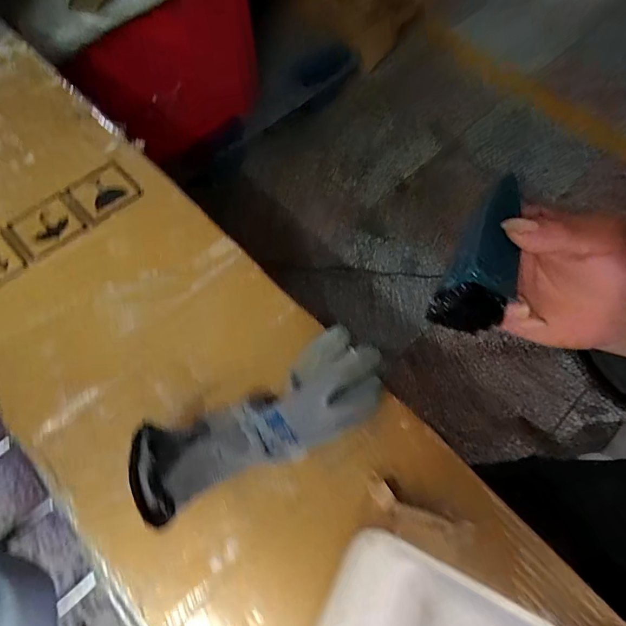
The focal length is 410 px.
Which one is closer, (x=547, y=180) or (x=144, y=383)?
(x=144, y=383)

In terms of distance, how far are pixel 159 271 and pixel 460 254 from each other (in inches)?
42.37

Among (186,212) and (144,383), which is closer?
(144,383)

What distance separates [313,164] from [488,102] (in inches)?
29.19

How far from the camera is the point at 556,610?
0.940ft

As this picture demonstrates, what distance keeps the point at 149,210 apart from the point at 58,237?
0.297ft

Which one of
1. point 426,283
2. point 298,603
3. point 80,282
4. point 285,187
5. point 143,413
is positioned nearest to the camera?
point 298,603

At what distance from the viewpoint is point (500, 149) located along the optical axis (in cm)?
150.6

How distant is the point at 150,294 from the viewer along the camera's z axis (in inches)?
14.83

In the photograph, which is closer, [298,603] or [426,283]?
[298,603]

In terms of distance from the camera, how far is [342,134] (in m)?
1.43

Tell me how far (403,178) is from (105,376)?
4.219ft

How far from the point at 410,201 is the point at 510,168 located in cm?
39.7

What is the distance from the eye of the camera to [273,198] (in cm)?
140.4

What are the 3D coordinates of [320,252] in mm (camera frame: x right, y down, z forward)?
(24, -185, 1262)

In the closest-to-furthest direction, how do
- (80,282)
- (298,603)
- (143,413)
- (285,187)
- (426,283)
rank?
(298,603)
(143,413)
(80,282)
(426,283)
(285,187)

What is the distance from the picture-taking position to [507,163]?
1.47 m

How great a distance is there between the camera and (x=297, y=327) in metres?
0.37

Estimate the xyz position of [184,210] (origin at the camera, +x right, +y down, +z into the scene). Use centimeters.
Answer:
(-13.2, -10.4, 42.1)

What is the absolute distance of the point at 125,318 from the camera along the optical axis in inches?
14.65

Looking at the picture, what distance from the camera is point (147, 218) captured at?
0.41 m

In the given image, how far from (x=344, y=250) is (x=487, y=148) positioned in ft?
2.39

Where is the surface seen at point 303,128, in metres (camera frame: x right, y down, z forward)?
(-0.031, -0.610, 1.362)
